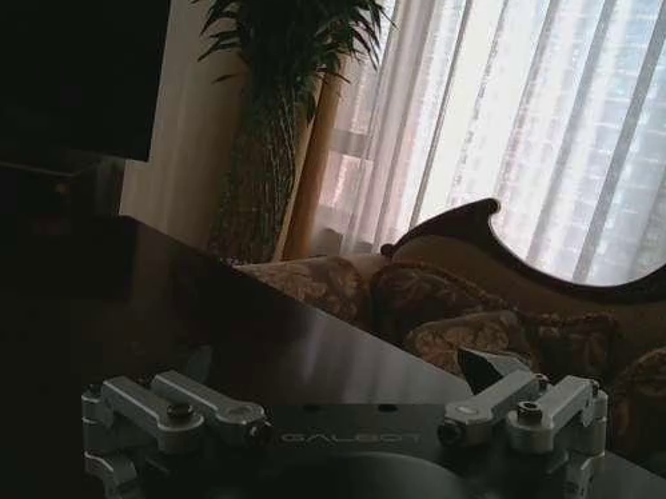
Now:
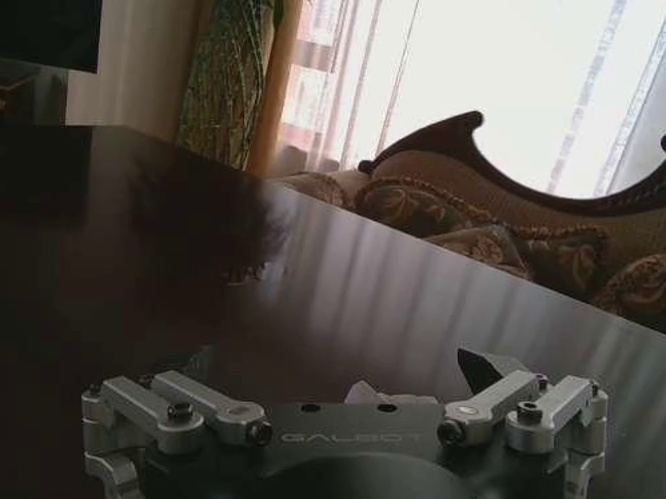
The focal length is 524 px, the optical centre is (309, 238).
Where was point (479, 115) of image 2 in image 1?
[495, 202]
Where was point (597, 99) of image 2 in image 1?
[622, 186]
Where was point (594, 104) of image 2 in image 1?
[620, 192]
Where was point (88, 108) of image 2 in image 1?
[141, 194]
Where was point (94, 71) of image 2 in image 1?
[147, 160]
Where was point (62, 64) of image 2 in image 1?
[121, 154]
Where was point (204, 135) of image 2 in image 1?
[239, 218]
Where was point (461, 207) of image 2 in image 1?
[472, 292]
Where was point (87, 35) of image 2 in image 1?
[142, 129]
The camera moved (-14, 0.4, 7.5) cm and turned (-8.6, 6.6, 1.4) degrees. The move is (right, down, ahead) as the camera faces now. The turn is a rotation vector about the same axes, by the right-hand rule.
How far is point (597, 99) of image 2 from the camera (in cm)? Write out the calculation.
In image 1: (622, 186)
Lens distortion: small
Without the rotation = (622, 186) rotated by (8.6, -6.6, -1.4) degrees = (550, 104)
Parallax in x = 550 − 597 = -47 px
Pixels from centre = 550 − 309 = 241 px
Depth = (focal length × move right − pixels from centre × move ahead) / parallax = (524 × (-14) − 241 × 7.5) / (-47) = (-7336 − 1807.5) / (-47) = -9143.5 / (-47) = 194.5 cm
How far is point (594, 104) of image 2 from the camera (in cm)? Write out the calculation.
In image 1: (620, 192)
Lens distortion: small
Without the rotation = (620, 192) rotated by (8.6, -6.6, -1.4) degrees = (548, 109)
Parallax in x = 548 − 594 = -46 px
Pixels from centre = 548 − 309 = 239 px
Depth = (focal length × move right − pixels from centre × move ahead) / parallax = (524 × (-14) − 239 × 7.5) / (-46) = (-7336 − 1792.5) / (-46) = -9128.5 / (-46) = 198.4 cm
